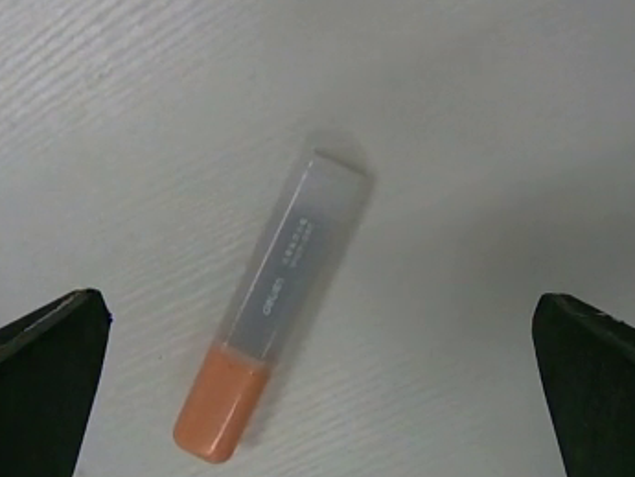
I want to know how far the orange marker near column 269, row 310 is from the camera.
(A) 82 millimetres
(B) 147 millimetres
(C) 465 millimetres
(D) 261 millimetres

(D)

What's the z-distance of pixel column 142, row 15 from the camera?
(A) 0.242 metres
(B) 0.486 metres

(A)

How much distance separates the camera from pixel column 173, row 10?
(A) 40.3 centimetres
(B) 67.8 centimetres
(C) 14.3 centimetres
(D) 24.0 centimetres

(D)

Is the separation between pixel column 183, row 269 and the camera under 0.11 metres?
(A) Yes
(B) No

(B)

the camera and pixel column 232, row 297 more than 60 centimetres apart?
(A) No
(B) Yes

(A)

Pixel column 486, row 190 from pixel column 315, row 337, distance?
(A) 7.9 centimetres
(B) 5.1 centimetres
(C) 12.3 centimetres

(A)

